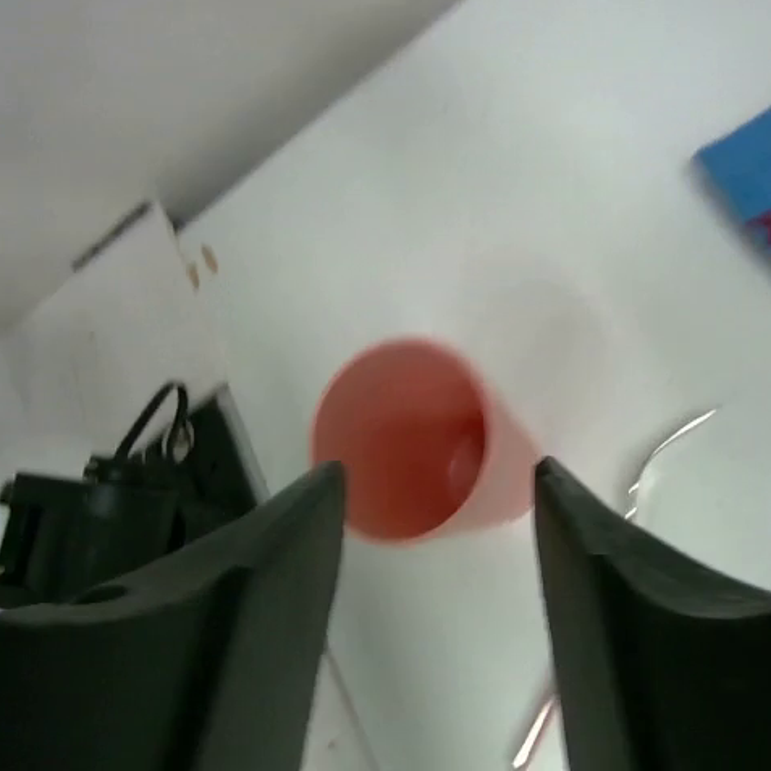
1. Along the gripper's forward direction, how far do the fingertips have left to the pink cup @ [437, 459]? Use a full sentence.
The approach depth from the fingertips to the pink cup @ [437, 459] is about 0.128 meters.
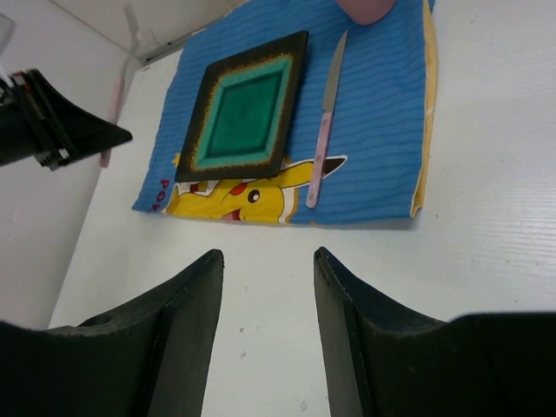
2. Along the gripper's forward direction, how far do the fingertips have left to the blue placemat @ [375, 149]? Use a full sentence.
The approach depth from the fingertips to the blue placemat @ [375, 149] is about 0.186 meters.
